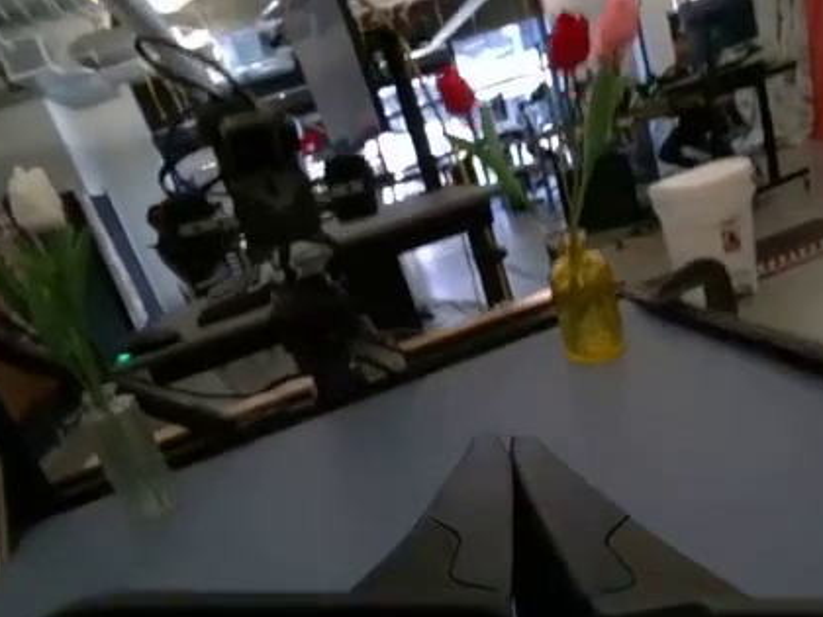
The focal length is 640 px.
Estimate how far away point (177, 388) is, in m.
1.091
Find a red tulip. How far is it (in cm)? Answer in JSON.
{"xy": [571, 34], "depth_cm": 50.7}
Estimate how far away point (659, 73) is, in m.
4.822
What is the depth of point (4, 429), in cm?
67.7
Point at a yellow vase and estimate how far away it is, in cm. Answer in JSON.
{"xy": [584, 284], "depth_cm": 63.4}
